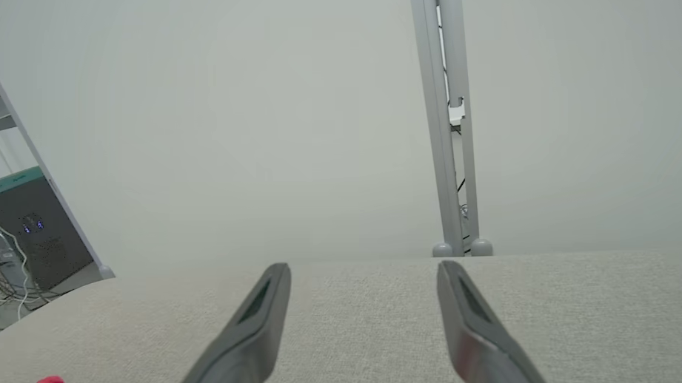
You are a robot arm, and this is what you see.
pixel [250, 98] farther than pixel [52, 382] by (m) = 0.48
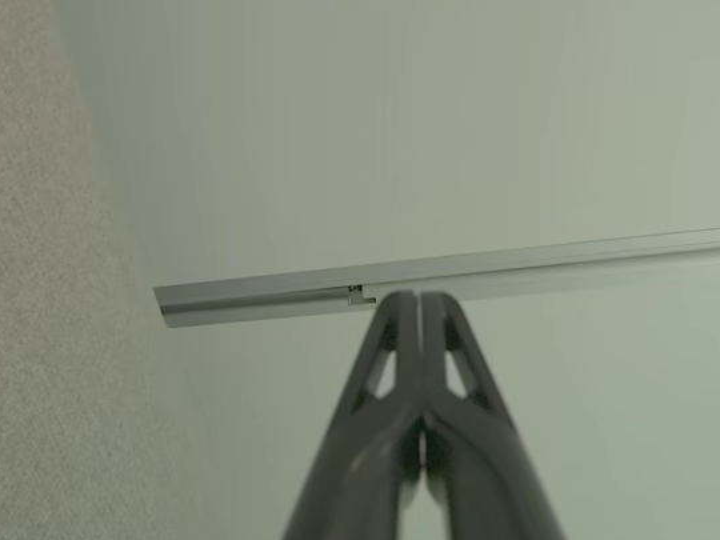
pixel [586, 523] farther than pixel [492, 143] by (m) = 0.32
